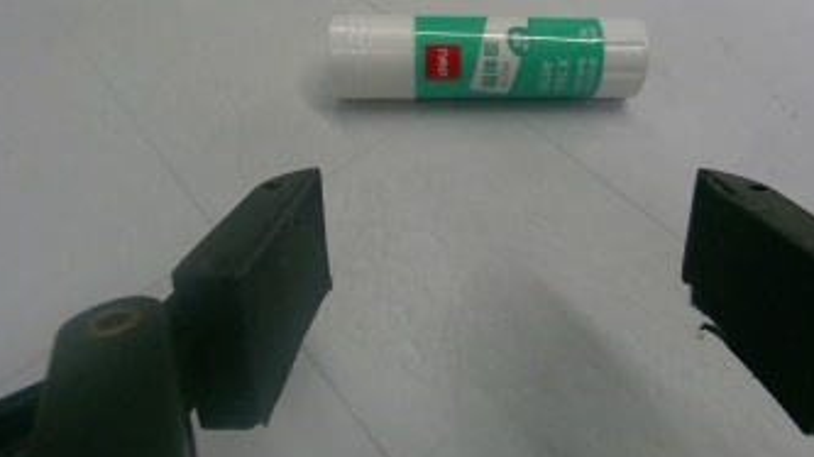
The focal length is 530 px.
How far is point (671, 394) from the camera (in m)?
0.123
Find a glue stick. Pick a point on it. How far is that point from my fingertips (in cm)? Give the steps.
Where the fingertips would meet: at (500, 213), depth ≈ 11.2 cm
Glue stick: at (404, 57), depth ≈ 15.6 cm
Ahead = object depth − fingertip depth = 15.6 − 11.2 = 4.4 cm
Right of the fingertips ≈ -2.5 cm
Down from the fingertips ≈ -4.3 cm
Distance = √(ahead² + right² + down²) = √(4.4² + (-2.5)² + (-4.3)²) = 6.6 cm
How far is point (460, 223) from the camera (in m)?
0.147
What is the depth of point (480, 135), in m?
0.166
